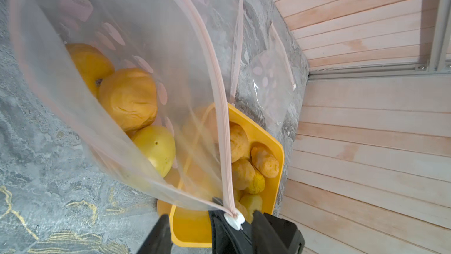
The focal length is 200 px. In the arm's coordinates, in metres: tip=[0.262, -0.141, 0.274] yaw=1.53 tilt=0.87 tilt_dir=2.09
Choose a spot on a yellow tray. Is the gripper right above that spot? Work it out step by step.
Yellow tray: at (190, 223)
Spot straight below the gripper: (81, 140)
Error right in the image ≈ 0.166 m
Error up in the image ≈ -0.169 m
Image right, in the arm's axes = (cos(yaw), sin(yaw)) = (cos(1.53), sin(1.53)) = (0.041, 0.999)
Image up, in the arm's axes = (-sin(yaw), cos(yaw)) = (-0.999, 0.041)
Move = error right * image right + error up * image up = 0.166 * (0.041, 0.999) + (-0.169) * (-0.999, 0.041) = (0.176, 0.159) m
New position = tip + move = (0.262, -0.141) + (0.176, 0.159) = (0.438, 0.018) m
Distance to move = sqrt(0.176^2 + 0.159^2) = 0.237 m
Lined up (within 0.02 m)? 0.237 >= 0.02, so no
